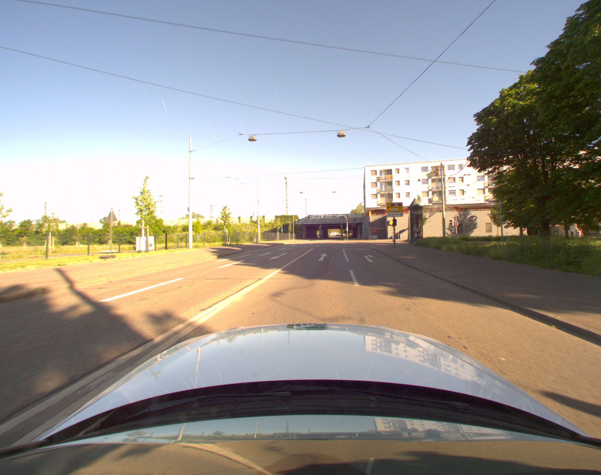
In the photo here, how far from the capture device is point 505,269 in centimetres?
883

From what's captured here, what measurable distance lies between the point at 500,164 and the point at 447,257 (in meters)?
13.0

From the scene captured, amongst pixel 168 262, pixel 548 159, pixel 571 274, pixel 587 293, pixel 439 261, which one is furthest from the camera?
pixel 548 159

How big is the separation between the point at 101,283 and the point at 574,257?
53.3 feet

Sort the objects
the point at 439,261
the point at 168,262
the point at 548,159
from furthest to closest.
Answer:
the point at 548,159
the point at 168,262
the point at 439,261

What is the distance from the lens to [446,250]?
1797 cm

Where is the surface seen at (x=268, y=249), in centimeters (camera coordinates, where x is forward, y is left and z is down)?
(2801, 361, 127)

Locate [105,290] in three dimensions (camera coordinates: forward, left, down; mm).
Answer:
(7361, 5666, 1518)

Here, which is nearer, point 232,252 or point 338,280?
point 338,280

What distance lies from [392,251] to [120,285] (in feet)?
57.4

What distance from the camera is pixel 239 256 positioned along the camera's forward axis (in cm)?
1874

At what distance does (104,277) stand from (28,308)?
4.30 metres

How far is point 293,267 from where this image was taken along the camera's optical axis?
11020 millimetres

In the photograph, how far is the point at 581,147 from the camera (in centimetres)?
1327

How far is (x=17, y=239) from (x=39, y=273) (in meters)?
7.64

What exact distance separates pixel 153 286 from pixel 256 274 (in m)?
3.28

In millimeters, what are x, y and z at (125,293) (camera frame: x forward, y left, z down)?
(6623, 4585, 1444)

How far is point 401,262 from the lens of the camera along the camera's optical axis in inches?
520

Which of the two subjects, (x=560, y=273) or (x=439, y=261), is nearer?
(x=560, y=273)

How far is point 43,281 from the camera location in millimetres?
8337

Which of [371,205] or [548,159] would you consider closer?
[548,159]

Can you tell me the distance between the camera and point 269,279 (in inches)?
317

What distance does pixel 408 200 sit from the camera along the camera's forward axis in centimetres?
5634
